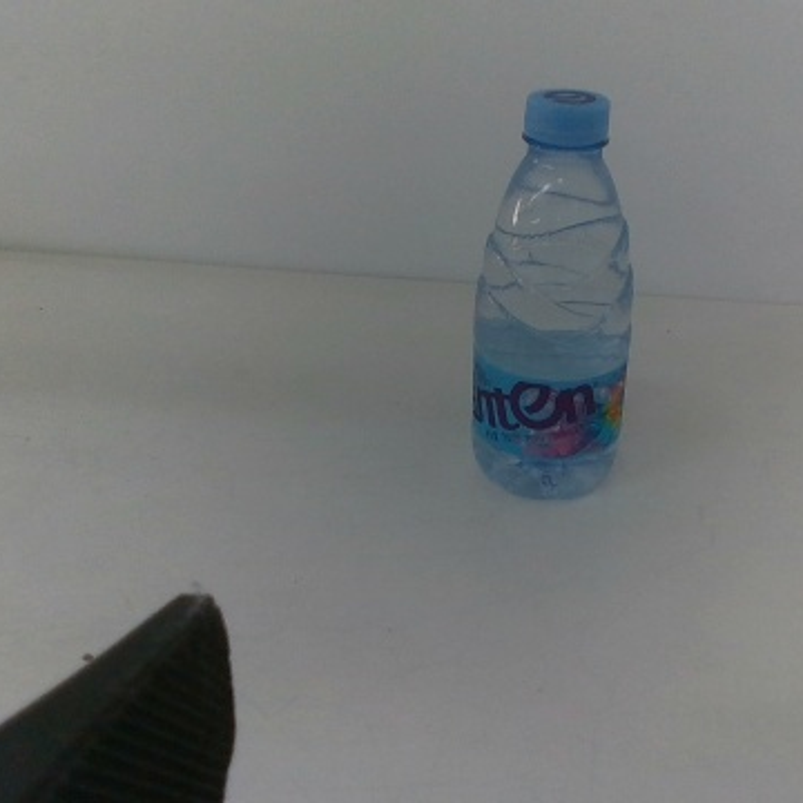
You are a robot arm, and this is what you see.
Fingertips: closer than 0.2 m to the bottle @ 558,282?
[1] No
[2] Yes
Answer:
1
